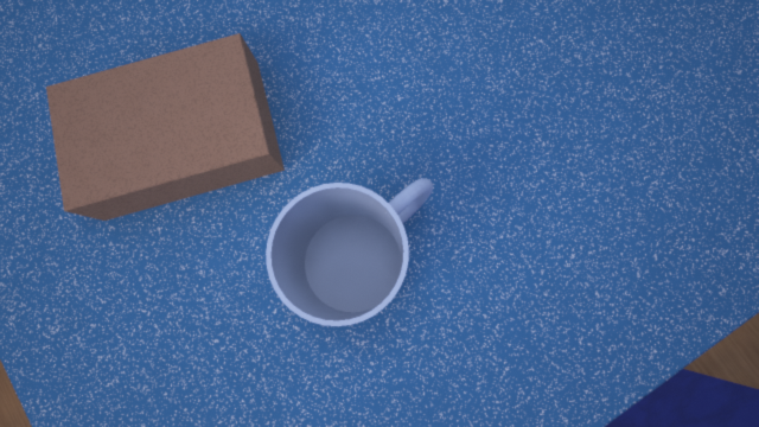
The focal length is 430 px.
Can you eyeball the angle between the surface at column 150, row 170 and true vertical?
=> 90 deg
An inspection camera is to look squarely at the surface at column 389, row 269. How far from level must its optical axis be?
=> 90 deg
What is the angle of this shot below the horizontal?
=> 80 deg
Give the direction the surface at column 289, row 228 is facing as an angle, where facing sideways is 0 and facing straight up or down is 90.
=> 0 deg
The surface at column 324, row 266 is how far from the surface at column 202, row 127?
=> 140 millimetres
